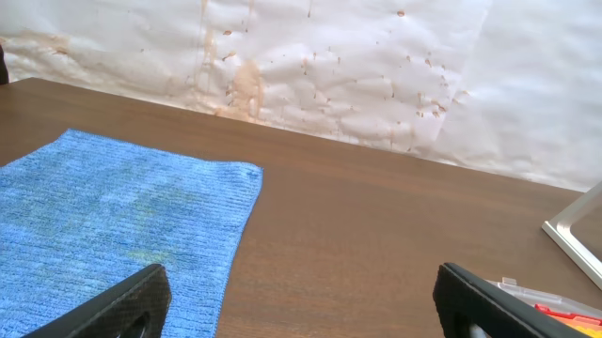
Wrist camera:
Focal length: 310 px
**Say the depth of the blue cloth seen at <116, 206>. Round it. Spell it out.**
Thirty-five centimetres.

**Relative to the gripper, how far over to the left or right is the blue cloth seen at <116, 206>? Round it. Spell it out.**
Left by twenty-two centimetres.

